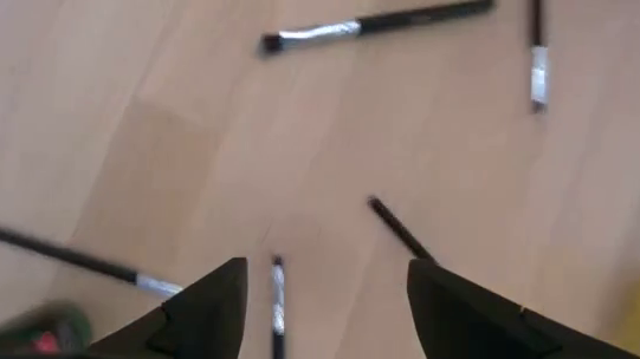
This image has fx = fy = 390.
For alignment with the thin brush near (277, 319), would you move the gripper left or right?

Left, judging by the image.

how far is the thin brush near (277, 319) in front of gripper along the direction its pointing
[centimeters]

I'd say 6 cm.

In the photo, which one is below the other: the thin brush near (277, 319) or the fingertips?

The thin brush near (277, 319) appears below the fingertips in the photo.

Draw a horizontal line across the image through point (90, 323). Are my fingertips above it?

Yes.

